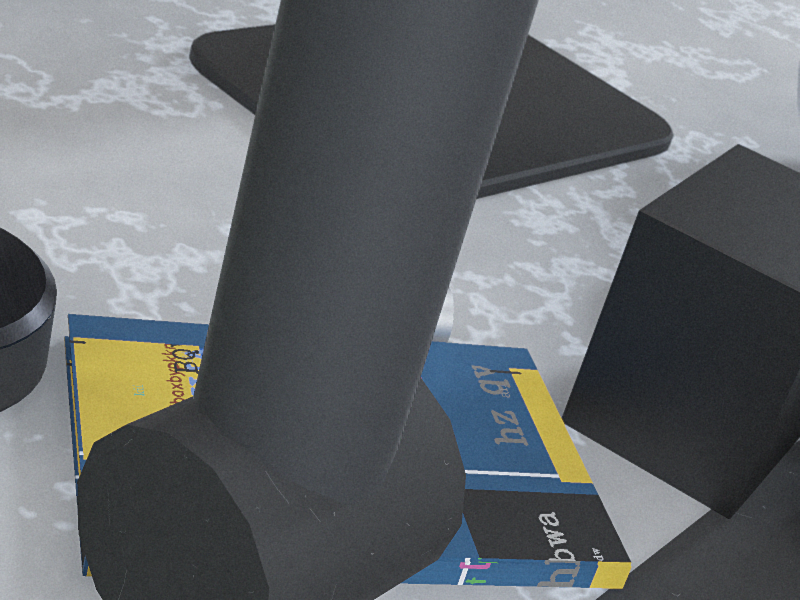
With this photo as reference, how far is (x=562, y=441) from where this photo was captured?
1.799 ft

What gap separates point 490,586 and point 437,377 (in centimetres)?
9.7

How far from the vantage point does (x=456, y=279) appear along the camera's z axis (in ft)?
2.130

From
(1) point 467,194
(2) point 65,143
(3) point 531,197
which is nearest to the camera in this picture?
(1) point 467,194

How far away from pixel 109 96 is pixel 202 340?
8.21 inches

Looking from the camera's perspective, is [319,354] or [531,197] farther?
[531,197]

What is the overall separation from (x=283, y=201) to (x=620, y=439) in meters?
0.301

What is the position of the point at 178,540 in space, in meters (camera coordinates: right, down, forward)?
(-0.046, 0.050, 0.324)

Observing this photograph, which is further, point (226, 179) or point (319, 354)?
point (226, 179)

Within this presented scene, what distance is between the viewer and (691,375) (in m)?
0.540

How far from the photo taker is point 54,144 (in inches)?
26.09

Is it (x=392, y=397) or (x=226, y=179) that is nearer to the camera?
(x=392, y=397)

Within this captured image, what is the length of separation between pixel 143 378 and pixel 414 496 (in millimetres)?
199

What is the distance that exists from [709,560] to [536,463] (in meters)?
0.067

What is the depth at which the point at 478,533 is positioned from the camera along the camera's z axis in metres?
0.494

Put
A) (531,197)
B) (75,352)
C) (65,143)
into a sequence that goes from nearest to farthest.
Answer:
(75,352) → (65,143) → (531,197)

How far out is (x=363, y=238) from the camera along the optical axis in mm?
289

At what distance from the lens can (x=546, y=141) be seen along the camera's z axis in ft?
2.511

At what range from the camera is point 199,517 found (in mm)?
317

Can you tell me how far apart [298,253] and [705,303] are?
0.870 ft

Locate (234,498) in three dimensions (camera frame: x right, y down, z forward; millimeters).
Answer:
(-33, 40, 309)

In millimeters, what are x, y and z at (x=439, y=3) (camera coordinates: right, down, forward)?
(7, -51, 264)

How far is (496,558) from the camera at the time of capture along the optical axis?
48.6cm
